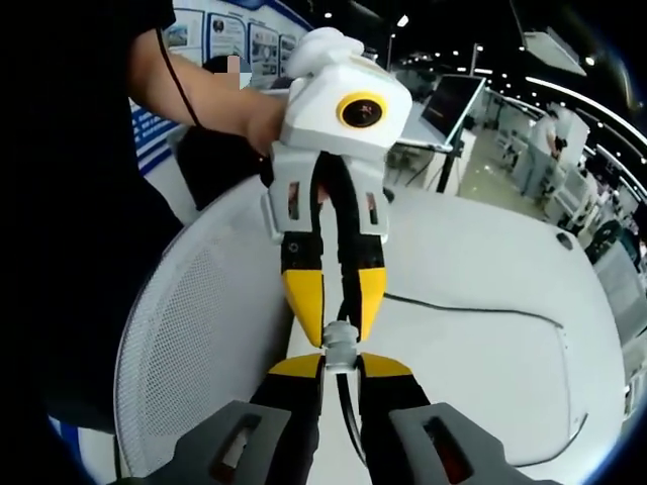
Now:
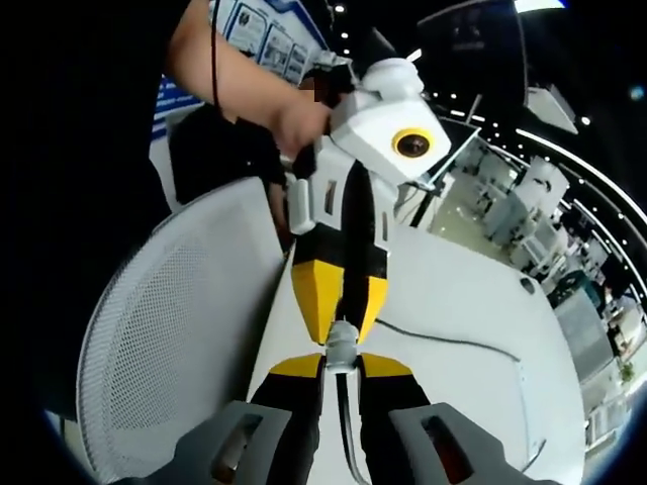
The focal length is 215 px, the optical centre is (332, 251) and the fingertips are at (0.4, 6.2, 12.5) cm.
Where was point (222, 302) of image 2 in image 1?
[248, 300]
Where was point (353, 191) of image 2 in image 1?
[326, 183]
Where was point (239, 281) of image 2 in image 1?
[262, 277]
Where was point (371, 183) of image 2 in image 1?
[347, 167]
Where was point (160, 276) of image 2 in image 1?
[180, 290]
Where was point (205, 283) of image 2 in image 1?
[227, 286]
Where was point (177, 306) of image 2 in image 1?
[203, 313]
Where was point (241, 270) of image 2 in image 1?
[262, 266]
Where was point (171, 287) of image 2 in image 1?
[193, 297]
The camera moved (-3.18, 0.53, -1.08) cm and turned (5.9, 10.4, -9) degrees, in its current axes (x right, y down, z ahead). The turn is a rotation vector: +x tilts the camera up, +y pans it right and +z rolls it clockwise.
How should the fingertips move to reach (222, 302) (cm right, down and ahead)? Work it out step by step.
Same point in image 1: (248, 300)
Lens distortion: too large to triangulate
Depth by eye ≈ 26.4 cm
Right of the camera ≈ -15.3 cm
Down from the camera ≈ 7.1 cm
Offset = (right, down, depth) - fingertips = (-15.3, 7.1, 26.4) - (0.4, 6.2, 12.5) = (-15.7, 0.9, 13.9) cm
Between the fingers? no
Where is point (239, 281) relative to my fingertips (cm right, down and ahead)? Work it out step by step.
Same point in image 1: (262, 277)
Lens distortion: too large to triangulate
Depth by eye ≈ 29.9 cm
Right of the camera ≈ -14.1 cm
Down from the camera ≈ 4.5 cm
Offset = (right, down, depth) - fingertips = (-14.1, 4.5, 29.9) - (0.4, 6.2, 12.5) = (-14.5, -1.7, 17.4) cm
Between the fingers? no
